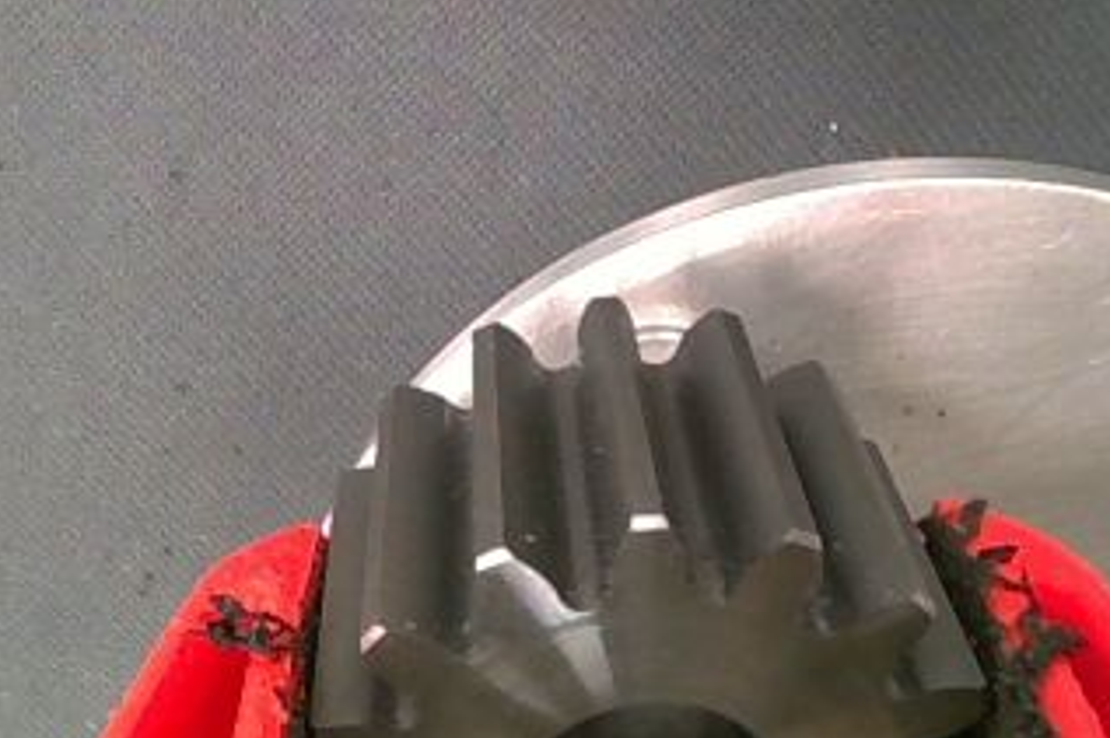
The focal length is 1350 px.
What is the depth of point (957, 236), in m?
0.12
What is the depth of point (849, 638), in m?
0.08
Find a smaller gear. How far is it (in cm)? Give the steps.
Location: (628, 676)
Endpoints: (323, 625), (985, 692)
Size in pixels = √((985 - 323)² + (692 - 625)²) = 665 px
Real size ≈ 4.0 cm
Depth = focal length × real size / size in pixels = 1350 × 4.0 / 665 = 8.1 cm
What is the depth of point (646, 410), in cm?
8.7
